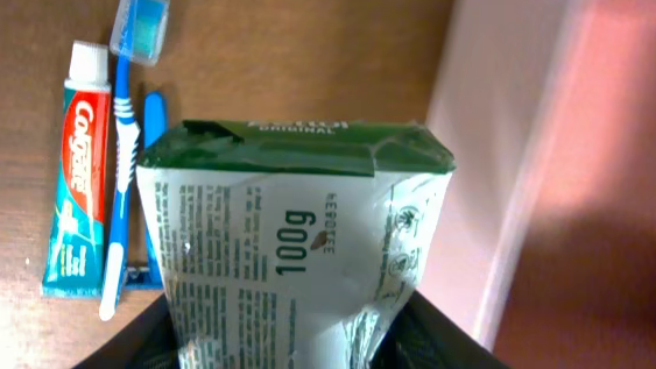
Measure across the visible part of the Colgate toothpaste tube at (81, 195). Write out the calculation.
Physical size: about 14.3 cm
Edges: (70, 296), (99, 45)
Size in the image = sqrt((99 - 70)^2 + (296 - 45)^2) = 253 px
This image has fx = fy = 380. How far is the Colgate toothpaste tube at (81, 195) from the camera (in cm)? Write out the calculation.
Depth = focal length * physical size / size in the image = 380 * 14.3 / 253 = 21.5 cm
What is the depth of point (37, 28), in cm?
20.3
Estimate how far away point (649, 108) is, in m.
0.240
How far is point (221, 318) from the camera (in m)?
0.070
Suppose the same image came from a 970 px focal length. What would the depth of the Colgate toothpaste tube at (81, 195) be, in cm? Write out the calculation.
Depth = focal length * physical size / size in the image = 970 * 14.3 / 253 = 54.8 cm
